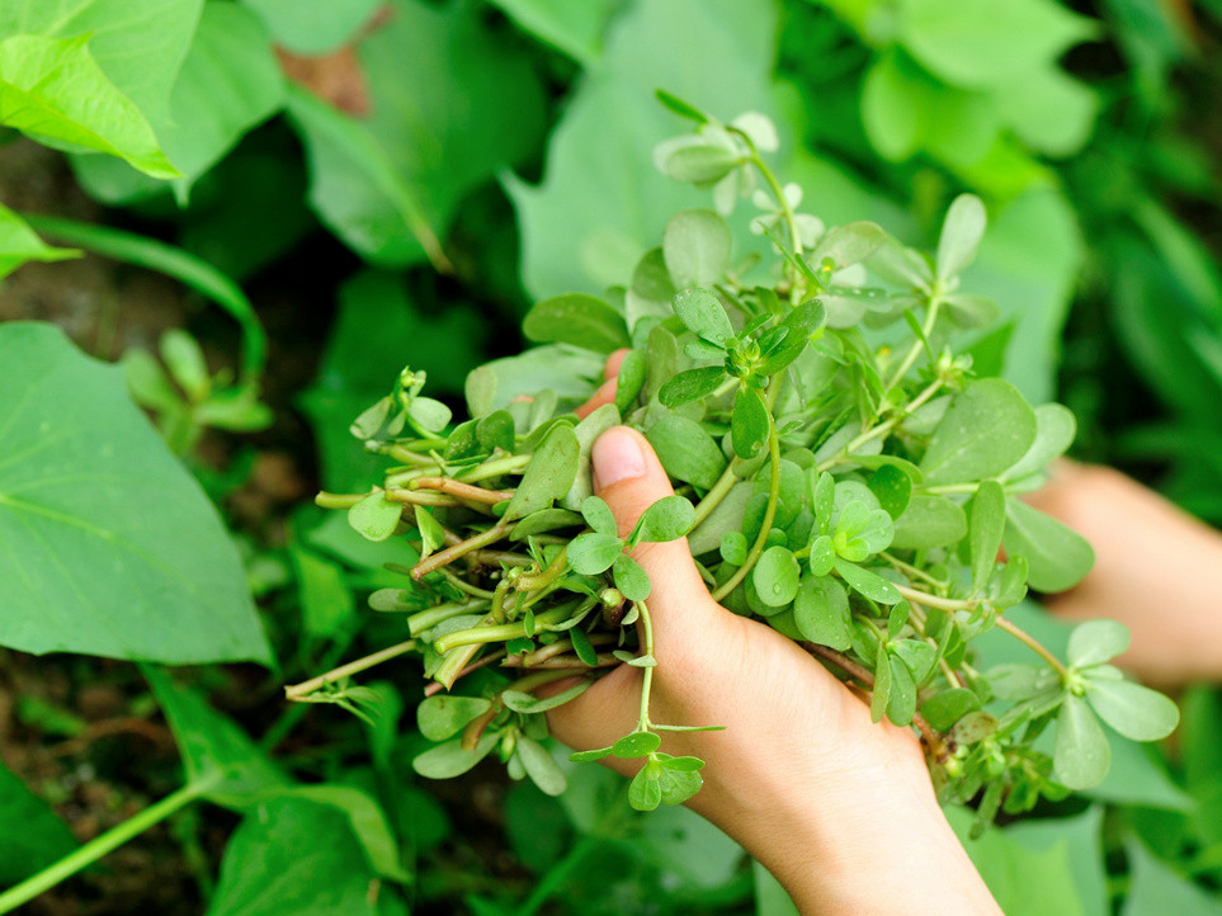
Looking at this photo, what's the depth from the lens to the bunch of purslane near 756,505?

0.299 m from the camera.

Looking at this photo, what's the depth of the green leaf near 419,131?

0.511 m from the camera.

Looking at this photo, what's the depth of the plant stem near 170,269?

0.435 m from the camera.

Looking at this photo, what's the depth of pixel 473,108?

0.517 m from the camera.

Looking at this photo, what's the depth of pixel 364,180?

0.479 m from the camera.

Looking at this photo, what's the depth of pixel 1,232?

0.332 m from the camera.

